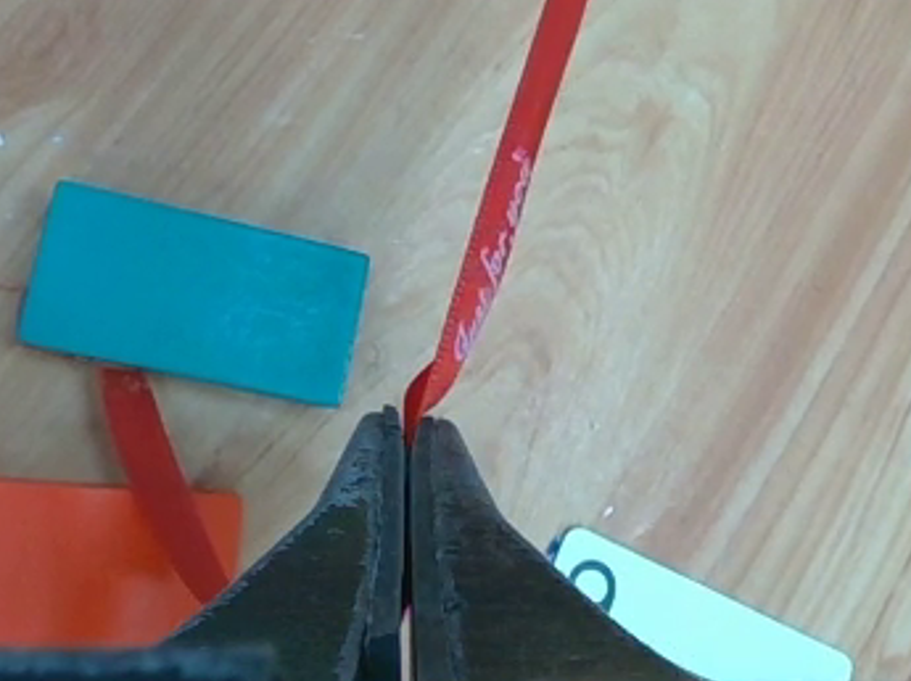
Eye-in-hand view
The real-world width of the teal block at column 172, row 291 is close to 2.5 cm.
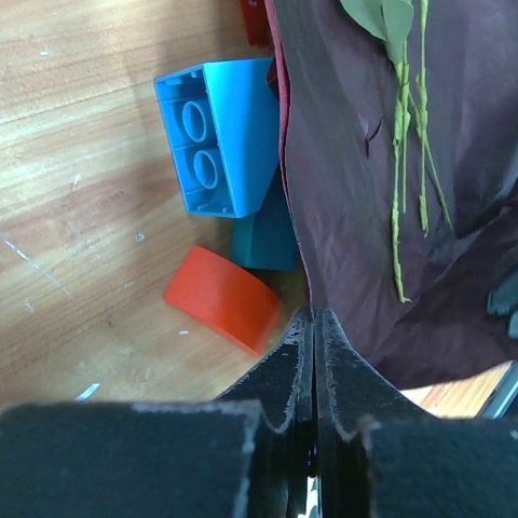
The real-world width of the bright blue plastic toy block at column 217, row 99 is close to 3.8 cm.
